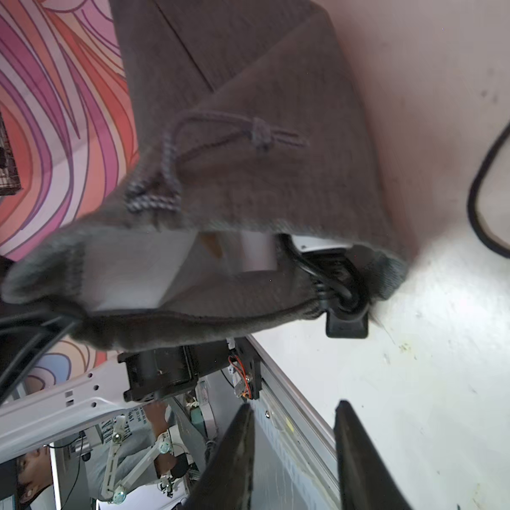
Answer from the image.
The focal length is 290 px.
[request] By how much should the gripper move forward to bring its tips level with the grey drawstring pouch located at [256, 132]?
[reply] 5.2 cm
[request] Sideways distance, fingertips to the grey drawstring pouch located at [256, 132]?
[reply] 1.6 cm left
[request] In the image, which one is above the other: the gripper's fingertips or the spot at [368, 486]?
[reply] the gripper's fingertips
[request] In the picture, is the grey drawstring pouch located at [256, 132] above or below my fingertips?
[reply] above
